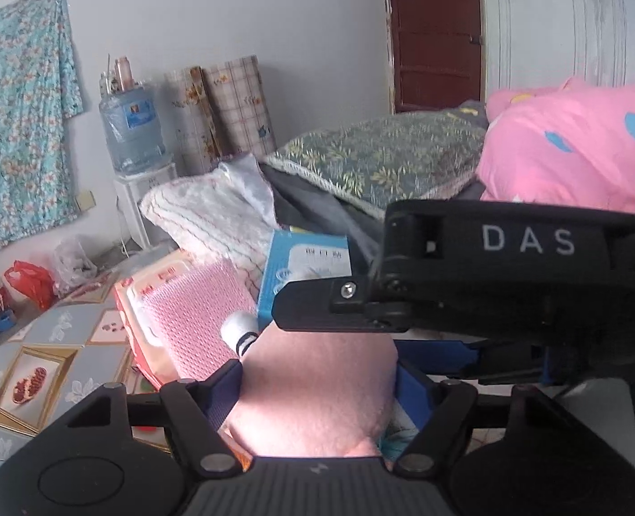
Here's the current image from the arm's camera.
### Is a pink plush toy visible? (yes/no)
Yes.

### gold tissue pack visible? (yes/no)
No.

